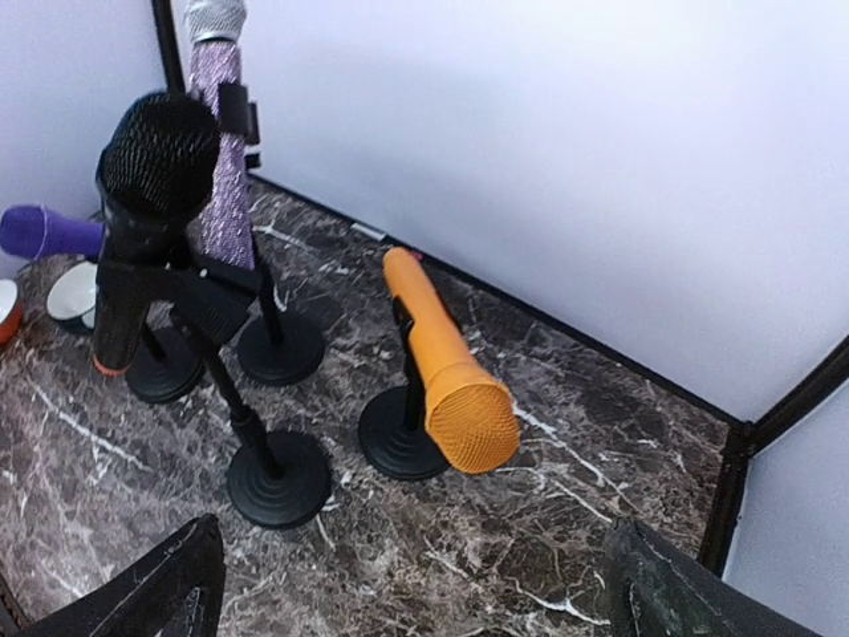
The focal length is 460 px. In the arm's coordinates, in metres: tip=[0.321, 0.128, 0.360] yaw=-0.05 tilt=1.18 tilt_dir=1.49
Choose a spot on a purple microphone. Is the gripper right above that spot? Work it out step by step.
Purple microphone: pixel (48, 228)
Going straight down, the gripper lands at: (384, 629)
Error right in the picture ≈ -0.272 m
Error up in the picture ≈ 0.203 m
Picture right, in the arm's axes = (cos(yaw), sin(yaw)) = (cos(-0.05), sin(-0.05)) = (0.999, -0.050)
Picture up, in the arm's axes = (-sin(yaw), cos(yaw)) = (0.050, 0.999)
Move = error right * picture right + error up * picture up = -0.272 * (0.999, -0.050) + 0.203 * (0.050, 0.999) = (-0.262, 0.216) m
New position = tip + move = (0.321, 0.128) + (-0.262, 0.216) = (0.059, 0.344) m
Length of the move = sqrt((-0.262)^2 + 0.216^2) = 0.340 m
Lined up (within 0.02 m)? 0.340 >= 0.02, so no
